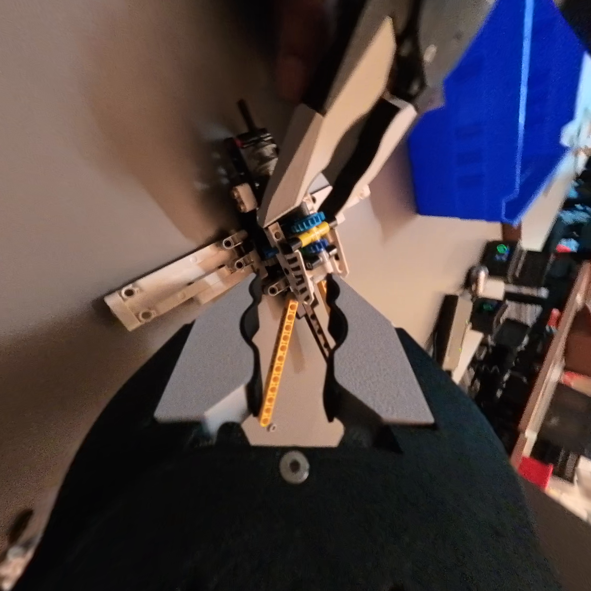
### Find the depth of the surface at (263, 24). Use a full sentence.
The estimated depth of the surface at (263, 24) from the camera is 0.166 meters.

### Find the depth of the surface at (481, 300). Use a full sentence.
The estimated depth of the surface at (481, 300) from the camera is 0.522 meters.

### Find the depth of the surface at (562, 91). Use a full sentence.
The estimated depth of the surface at (562, 91) from the camera is 0.304 meters.

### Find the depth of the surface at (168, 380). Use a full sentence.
The estimated depth of the surface at (168, 380) from the camera is 0.072 meters.

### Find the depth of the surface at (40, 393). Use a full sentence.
The estimated depth of the surface at (40, 393) from the camera is 0.136 meters.

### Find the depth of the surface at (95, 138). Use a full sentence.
The estimated depth of the surface at (95, 138) from the camera is 0.128 meters.

